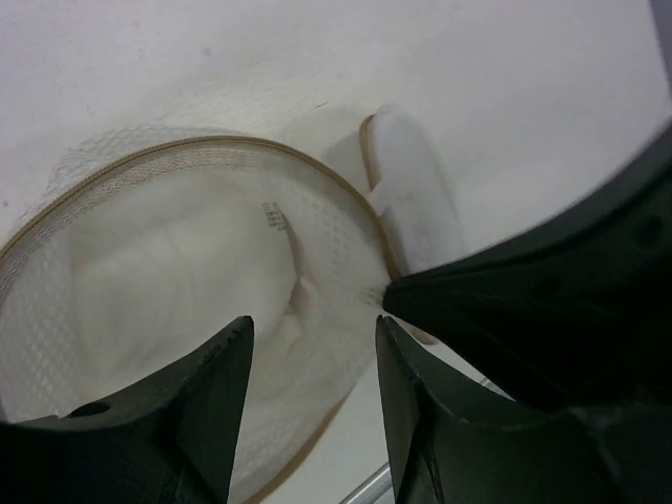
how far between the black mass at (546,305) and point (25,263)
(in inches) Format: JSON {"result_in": 9.6}
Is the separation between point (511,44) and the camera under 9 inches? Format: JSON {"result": false}
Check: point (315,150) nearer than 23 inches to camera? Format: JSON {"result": true}
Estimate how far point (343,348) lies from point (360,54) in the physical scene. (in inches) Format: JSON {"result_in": 8.5}
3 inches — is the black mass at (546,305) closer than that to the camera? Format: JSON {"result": false}
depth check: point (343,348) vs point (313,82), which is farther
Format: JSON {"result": "point (313,82)"}
